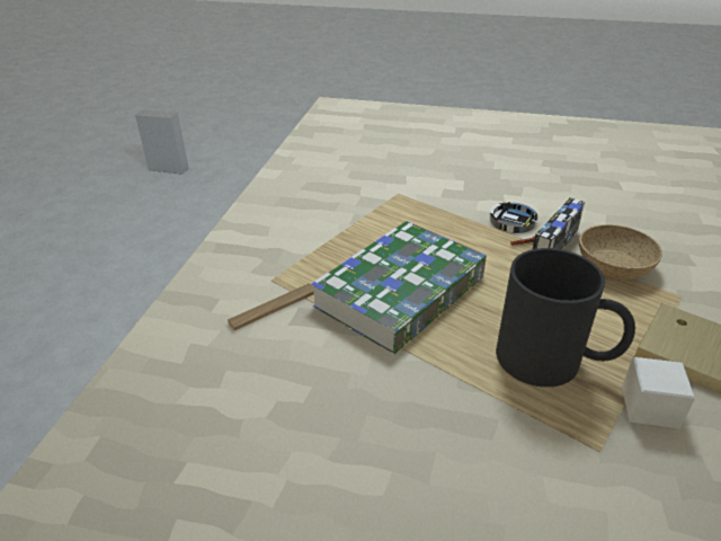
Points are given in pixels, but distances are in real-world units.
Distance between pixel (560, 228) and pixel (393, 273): 21.7 centimeters
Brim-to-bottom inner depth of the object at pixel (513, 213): 0.9 centimeters
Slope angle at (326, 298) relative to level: 90 degrees
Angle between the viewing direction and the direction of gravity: 53 degrees
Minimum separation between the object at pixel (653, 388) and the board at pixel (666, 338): 2.9 centimeters
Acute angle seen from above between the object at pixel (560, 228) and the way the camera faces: 37 degrees
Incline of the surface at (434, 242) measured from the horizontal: 0 degrees
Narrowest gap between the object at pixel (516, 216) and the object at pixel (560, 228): 2.9 centimeters
